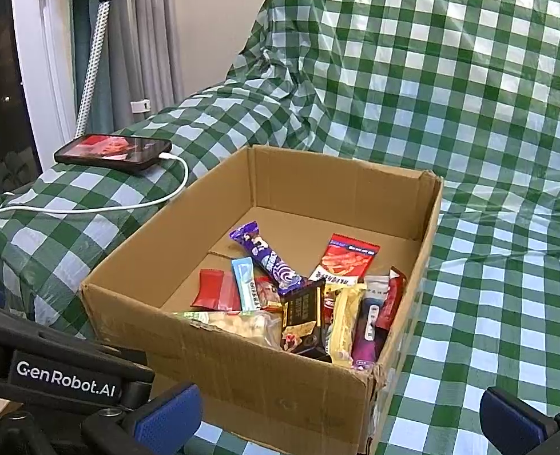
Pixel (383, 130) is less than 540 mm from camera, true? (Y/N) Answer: N
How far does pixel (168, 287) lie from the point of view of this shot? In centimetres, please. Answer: Roughly 49.3 cm.
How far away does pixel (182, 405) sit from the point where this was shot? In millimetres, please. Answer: 116 mm, roughly.
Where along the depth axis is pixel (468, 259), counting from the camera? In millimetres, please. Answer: The depth is 577 mm.
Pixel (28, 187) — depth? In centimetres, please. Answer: Looks like 46.2 cm.
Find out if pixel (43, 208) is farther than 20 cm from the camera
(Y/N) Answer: Y
